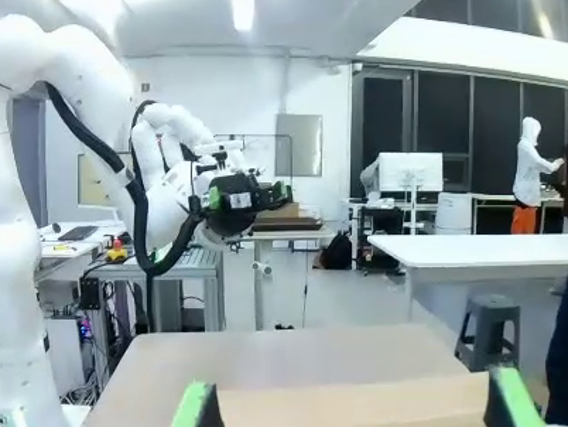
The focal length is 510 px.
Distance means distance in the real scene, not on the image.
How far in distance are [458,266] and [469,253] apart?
0.731 ft

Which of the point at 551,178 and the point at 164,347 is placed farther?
the point at 551,178

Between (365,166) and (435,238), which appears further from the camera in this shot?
(365,166)

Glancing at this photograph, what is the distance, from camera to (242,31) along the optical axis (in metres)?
4.511

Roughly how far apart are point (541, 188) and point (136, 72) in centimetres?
429.8

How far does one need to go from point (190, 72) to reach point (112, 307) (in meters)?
3.593

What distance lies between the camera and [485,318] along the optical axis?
2.528 m

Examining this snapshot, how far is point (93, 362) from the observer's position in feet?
7.018

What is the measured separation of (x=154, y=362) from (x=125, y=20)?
3.856 m

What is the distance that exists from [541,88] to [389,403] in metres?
6.043

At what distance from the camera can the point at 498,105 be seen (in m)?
5.668

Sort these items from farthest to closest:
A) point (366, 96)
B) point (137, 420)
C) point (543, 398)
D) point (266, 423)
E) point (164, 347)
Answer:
1. point (366, 96)
2. point (543, 398)
3. point (164, 347)
4. point (137, 420)
5. point (266, 423)

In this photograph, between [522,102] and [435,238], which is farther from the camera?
[522,102]

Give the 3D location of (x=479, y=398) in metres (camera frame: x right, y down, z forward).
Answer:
(0.200, 0.190, 0.477)

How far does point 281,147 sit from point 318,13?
1.744 metres

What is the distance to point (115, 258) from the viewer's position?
215.7 centimetres

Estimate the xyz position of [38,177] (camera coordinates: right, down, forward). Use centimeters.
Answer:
(-249.4, -38.2, 480.8)

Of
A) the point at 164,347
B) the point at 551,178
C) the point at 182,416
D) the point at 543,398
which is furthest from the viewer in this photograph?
the point at 551,178

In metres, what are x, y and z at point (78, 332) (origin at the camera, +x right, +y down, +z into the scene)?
(-0.934, 0.524, 2.147)

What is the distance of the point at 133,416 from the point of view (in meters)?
0.650

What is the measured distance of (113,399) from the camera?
69.4 cm

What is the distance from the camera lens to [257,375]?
31.22 inches

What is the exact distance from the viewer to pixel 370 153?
5.666 meters
